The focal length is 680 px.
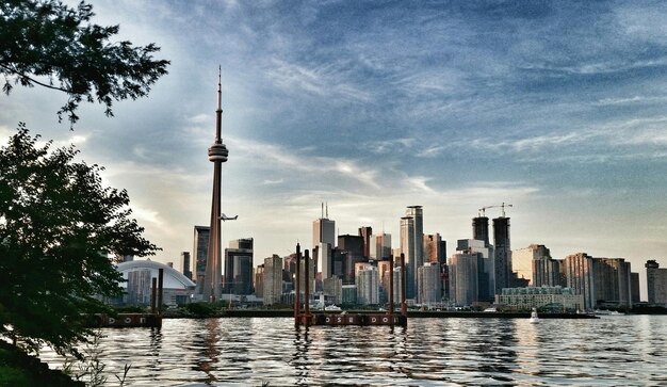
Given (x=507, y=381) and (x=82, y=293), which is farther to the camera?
(x=507, y=381)

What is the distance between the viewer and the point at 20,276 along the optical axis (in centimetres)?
1238

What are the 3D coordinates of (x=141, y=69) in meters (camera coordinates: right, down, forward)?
(-4.33, -2.78, 15.41)

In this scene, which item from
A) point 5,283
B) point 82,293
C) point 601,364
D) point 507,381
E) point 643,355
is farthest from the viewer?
point 643,355

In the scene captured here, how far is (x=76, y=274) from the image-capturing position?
13.6m

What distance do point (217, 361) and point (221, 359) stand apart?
1.62 m

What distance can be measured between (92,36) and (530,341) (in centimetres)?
6312

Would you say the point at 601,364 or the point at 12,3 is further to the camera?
the point at 601,364

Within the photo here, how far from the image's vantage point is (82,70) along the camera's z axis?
573 inches

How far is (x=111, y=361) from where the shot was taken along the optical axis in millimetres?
36875

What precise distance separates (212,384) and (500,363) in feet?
63.7

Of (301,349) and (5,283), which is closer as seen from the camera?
(5,283)

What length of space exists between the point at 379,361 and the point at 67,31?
97.5ft

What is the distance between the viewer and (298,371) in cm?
3319

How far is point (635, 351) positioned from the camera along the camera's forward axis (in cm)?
5384

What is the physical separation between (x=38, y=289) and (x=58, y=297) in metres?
0.49

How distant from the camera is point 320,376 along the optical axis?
1204 inches

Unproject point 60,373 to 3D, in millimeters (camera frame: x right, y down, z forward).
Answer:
(-6164, 4061, 15445)

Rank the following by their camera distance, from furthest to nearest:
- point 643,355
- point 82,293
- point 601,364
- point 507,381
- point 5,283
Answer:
point 643,355, point 601,364, point 507,381, point 82,293, point 5,283

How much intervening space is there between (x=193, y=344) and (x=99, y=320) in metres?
39.7

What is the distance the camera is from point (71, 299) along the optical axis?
1359cm

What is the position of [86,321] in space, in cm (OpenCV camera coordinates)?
(-533, 276, 1480)

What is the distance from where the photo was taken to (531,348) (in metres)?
57.1
